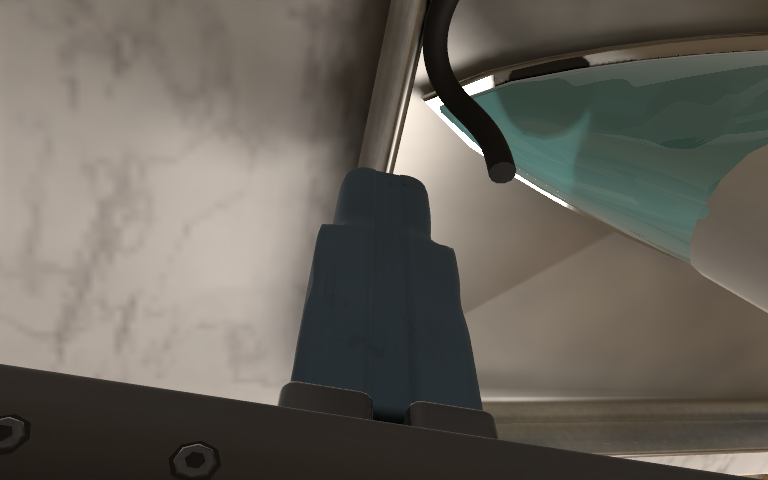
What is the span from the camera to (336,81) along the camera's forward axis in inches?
7.06

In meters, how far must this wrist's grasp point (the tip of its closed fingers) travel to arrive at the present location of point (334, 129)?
0.046

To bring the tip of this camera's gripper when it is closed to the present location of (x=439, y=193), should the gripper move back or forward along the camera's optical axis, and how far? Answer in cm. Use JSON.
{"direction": "forward", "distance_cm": 4.8}

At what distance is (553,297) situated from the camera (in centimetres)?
23.5

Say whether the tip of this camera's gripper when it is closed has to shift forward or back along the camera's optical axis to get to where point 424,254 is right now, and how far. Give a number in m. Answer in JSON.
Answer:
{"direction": "back", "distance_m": 0.037}

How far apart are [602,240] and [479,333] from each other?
2.28 inches

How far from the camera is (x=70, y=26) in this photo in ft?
0.514

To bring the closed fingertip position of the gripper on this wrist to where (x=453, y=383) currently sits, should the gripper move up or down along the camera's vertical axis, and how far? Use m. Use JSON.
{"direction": "down", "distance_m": 0.026}

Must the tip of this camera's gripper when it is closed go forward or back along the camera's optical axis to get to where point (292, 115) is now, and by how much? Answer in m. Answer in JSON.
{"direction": "forward", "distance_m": 0.028}

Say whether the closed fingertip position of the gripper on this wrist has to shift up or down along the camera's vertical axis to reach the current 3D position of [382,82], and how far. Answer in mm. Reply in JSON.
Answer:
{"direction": "up", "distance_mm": 39}

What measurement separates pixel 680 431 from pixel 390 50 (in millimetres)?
217

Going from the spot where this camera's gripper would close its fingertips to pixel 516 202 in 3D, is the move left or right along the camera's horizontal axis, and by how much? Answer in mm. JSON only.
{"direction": "right", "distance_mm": 48}

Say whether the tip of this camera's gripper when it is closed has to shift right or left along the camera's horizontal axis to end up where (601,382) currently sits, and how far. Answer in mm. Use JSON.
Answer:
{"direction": "right", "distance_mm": 97}

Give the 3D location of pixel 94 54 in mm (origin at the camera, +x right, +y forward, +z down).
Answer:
(-77, 161, -49)

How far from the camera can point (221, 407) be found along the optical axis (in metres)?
0.065

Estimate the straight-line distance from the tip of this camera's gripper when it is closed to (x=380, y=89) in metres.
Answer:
0.040

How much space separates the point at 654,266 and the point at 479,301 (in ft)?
0.239

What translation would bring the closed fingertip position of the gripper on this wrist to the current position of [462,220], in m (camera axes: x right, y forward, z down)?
(0.029, 0.055, -0.002)

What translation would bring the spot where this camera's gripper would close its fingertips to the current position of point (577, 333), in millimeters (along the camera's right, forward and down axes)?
(81, 94, 43)

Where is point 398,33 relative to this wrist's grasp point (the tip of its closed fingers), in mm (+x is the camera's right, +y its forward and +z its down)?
(6, 4, -48)
